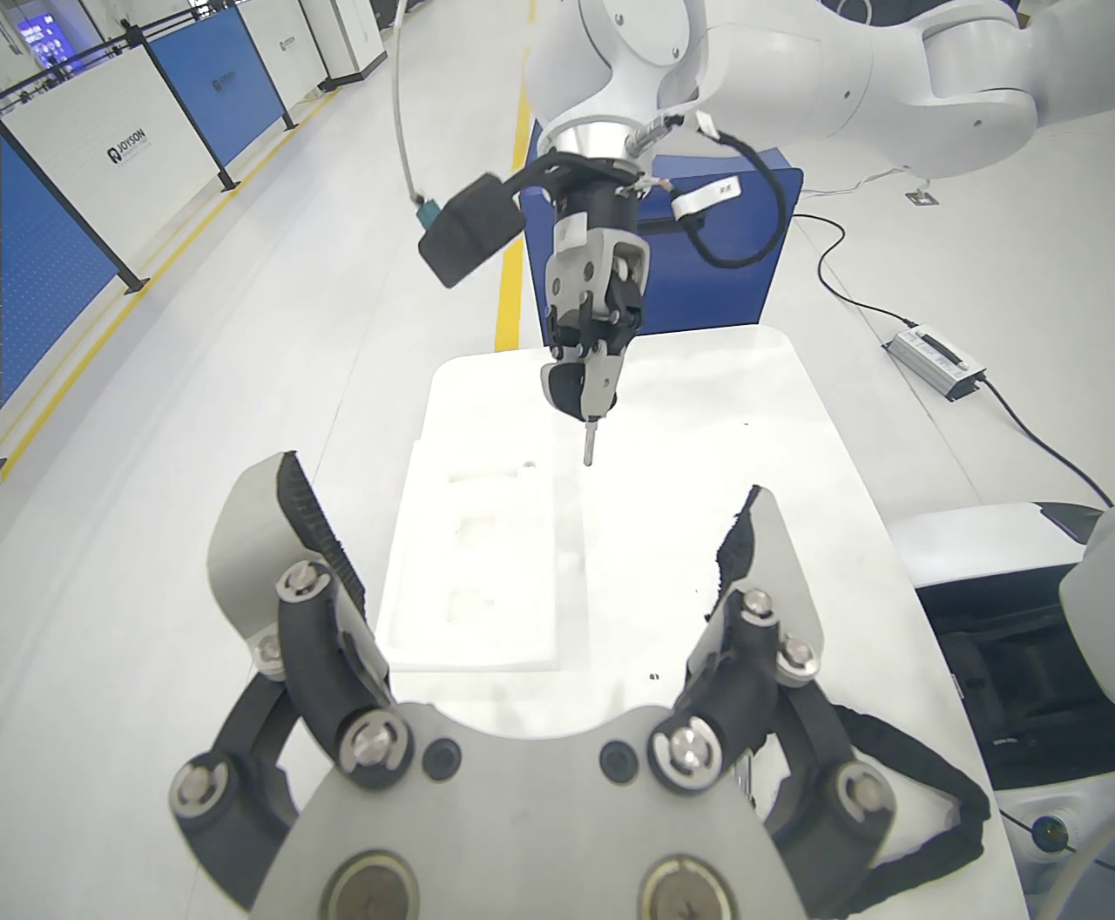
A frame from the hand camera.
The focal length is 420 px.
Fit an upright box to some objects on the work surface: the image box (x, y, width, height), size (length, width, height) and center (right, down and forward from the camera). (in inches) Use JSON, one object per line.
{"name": "white foam tray", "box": [375, 439, 183, 233], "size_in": [11.5, 7.6, 1.6], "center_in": [-4.0, 4.1, 20.1]}

